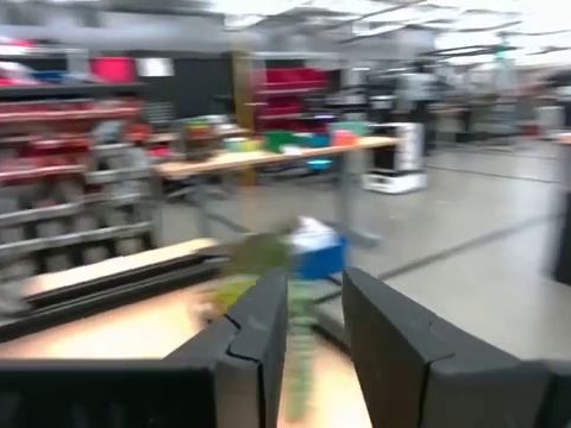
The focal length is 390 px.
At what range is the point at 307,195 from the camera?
4121 millimetres

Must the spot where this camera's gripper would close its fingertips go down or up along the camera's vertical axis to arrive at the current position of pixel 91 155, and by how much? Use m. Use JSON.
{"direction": "up", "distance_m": 0.312}

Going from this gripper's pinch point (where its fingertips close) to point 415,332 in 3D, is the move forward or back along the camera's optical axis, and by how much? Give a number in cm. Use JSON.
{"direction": "back", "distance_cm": 4.2}

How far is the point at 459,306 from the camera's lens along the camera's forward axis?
6.372 ft

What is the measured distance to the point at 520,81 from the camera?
469.2 cm

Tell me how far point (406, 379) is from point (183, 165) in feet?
7.532

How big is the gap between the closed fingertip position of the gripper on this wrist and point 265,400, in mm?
47

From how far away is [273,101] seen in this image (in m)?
4.560

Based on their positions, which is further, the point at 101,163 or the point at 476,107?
the point at 476,107

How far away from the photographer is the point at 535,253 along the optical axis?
2.461m

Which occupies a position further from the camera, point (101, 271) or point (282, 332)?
point (101, 271)

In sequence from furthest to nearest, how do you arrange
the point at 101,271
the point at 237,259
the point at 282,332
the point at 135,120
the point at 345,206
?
the point at 345,206 → the point at 135,120 → the point at 101,271 → the point at 237,259 → the point at 282,332

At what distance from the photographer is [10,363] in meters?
0.035

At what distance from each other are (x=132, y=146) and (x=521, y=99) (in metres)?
4.713

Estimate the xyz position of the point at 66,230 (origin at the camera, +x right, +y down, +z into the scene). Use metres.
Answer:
(-1.092, 0.080, 1.883)

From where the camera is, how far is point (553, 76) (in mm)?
4573

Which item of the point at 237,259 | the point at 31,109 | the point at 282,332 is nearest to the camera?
the point at 282,332

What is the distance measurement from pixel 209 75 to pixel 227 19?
802mm

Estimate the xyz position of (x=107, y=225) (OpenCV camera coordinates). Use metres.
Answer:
(-0.933, 0.059, 1.995)

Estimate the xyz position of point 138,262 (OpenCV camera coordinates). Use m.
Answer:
(-0.242, 0.079, 0.629)

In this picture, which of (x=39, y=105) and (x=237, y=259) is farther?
(x=39, y=105)

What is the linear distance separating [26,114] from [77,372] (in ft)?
6.898

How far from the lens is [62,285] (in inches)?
20.73

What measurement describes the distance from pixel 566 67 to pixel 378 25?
7.237 ft

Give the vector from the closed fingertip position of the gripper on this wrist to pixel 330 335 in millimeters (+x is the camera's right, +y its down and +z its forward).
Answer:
(38, 107, 291)

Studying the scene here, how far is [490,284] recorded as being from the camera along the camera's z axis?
2.135 m

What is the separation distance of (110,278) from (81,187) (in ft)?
5.173
